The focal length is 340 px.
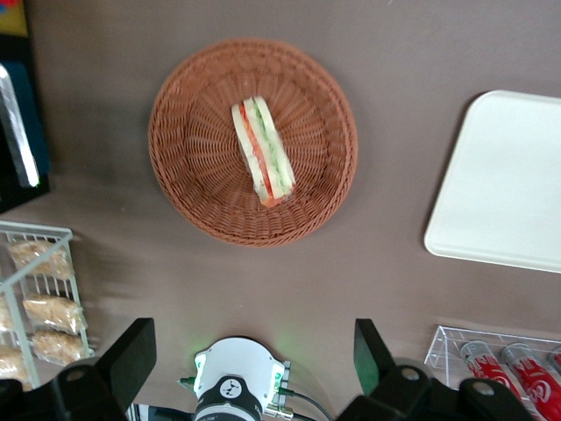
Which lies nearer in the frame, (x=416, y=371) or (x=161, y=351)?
(x=416, y=371)

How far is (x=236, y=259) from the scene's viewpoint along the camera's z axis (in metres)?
0.616

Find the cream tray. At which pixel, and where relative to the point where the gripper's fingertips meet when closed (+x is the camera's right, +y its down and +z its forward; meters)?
[508,184], offset (0.360, -0.099, 0.356)

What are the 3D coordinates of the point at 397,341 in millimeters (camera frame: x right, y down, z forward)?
(227, 250, 670)

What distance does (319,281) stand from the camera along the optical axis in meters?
0.623

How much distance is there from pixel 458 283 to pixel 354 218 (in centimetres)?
23.0

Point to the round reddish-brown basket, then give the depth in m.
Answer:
(193,193), 0.539 m

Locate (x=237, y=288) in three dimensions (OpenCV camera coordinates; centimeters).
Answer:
(-8.5, 14.0, 64.4)

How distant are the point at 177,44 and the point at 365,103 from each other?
278 mm

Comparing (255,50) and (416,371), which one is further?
(255,50)

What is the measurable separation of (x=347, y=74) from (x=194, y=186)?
0.935 feet

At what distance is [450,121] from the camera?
0.489 m

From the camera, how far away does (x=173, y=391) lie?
2.570 ft

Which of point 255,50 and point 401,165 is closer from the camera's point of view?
point 255,50

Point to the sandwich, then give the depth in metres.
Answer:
[263, 152], 0.436 metres

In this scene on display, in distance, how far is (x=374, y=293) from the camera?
625mm

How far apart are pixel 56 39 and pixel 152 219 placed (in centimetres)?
29.7

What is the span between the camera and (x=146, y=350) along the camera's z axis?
141mm

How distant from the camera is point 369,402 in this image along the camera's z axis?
0.281 feet

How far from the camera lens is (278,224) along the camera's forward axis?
1.776ft
